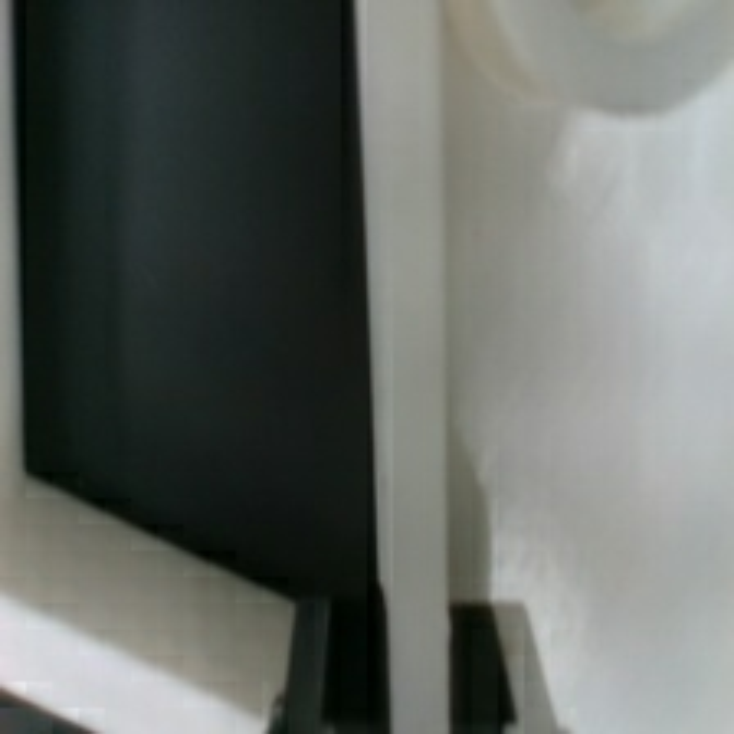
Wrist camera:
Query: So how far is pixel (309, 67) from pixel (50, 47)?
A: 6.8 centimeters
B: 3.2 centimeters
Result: A
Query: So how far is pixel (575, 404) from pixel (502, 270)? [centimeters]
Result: 2.1 centimeters
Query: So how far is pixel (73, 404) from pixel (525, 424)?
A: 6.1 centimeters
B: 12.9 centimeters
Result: B
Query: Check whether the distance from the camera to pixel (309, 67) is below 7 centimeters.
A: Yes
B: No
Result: B
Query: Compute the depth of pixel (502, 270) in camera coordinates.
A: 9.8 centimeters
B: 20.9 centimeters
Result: A
